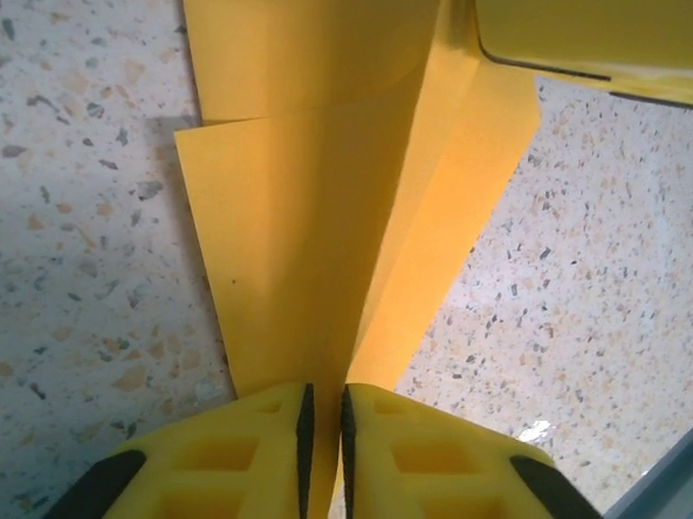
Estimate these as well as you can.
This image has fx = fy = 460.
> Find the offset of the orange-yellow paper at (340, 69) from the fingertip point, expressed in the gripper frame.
2 millimetres right; 62 millimetres up; 29 millimetres forward
